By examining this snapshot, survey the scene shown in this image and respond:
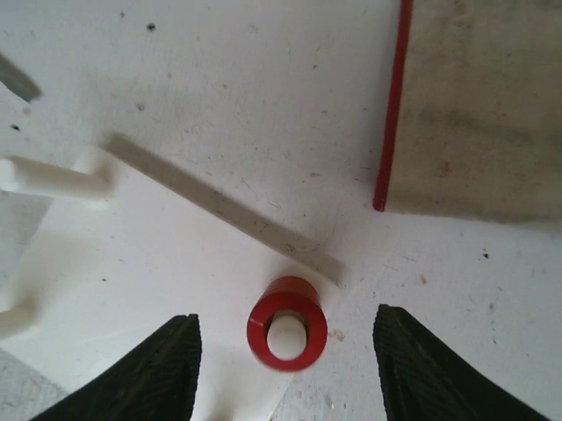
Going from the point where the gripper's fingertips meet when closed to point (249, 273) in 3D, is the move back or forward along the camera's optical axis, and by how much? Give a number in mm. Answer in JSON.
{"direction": "forward", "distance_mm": 82}

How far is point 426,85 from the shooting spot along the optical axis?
0.18 m

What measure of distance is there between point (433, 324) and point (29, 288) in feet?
0.72

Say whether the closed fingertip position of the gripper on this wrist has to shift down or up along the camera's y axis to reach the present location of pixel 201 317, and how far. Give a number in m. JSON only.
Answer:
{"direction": "down", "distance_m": 0.023}

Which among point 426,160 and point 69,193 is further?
point 426,160

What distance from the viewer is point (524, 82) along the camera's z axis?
176 mm

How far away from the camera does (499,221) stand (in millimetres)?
173

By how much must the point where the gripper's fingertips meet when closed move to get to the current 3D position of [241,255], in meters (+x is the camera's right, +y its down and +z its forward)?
(-0.020, -0.009, 0.082)

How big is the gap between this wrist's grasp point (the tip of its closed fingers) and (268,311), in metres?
0.03

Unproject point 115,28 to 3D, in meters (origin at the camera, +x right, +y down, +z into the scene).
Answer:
(-0.097, -0.107, 0.201)

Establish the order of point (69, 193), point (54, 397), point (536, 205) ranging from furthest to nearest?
1. point (54, 397)
2. point (536, 205)
3. point (69, 193)

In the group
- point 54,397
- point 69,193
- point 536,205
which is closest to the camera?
point 69,193

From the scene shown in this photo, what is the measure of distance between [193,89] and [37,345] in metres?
0.16

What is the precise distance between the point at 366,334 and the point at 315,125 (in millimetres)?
119

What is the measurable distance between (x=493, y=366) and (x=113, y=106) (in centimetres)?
25.8

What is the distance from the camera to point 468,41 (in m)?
0.18

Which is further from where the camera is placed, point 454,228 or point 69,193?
point 454,228

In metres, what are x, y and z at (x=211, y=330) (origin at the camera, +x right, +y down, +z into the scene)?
(-0.035, 0.063, 0.176)

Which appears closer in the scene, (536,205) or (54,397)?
(536,205)

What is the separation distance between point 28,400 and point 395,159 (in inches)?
9.57

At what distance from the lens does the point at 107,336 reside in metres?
0.18

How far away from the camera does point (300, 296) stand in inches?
4.82

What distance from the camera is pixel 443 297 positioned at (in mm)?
186

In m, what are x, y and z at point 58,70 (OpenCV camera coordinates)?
(-0.131, -0.082, 0.201)

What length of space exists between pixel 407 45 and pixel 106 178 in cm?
17.7

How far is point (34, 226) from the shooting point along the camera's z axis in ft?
0.64

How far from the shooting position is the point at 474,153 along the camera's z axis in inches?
6.80
